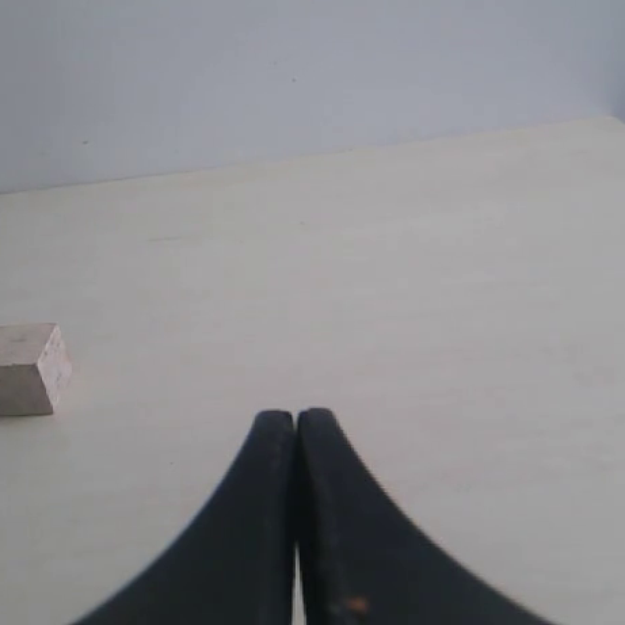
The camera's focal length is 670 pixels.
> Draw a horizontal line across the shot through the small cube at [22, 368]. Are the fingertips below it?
Yes.
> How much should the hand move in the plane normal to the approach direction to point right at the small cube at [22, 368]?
It's 14.6 cm left and 10.6 cm down.
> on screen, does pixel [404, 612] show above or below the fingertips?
Pixel [404, 612] appears below the fingertips in the image.
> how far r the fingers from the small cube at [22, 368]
Estimated at 29.5 cm.
